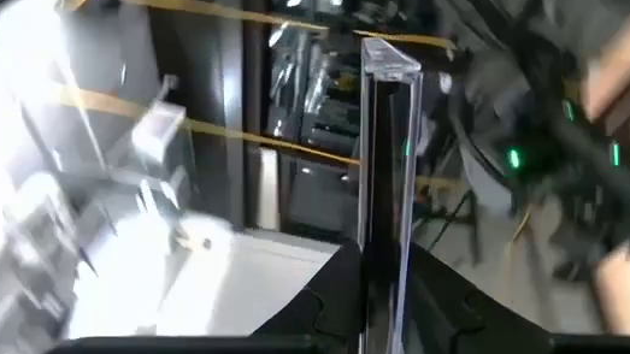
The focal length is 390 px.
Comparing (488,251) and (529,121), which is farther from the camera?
(488,251)

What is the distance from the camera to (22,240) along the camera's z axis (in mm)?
2493

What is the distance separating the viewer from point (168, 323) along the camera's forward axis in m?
3.790

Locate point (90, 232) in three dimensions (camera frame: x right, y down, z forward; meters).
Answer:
(-1.741, 0.439, 3.087)

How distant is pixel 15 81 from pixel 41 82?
19.0 cm

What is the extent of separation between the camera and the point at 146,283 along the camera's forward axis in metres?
3.838

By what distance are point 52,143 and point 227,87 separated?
1682 mm

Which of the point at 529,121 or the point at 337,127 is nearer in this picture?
the point at 529,121

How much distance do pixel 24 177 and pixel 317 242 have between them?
3006mm

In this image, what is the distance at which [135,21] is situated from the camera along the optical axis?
10.996ft

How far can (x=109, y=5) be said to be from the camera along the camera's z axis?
3.070 metres

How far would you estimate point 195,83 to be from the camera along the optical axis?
12.933 feet

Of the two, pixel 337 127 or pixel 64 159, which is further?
pixel 337 127

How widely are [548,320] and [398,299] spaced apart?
2421mm

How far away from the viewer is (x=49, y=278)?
271.6 cm

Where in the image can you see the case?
[384,153]

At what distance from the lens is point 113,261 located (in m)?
3.367

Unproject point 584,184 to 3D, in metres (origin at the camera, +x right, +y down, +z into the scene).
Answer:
(0.247, 0.007, 0.343)
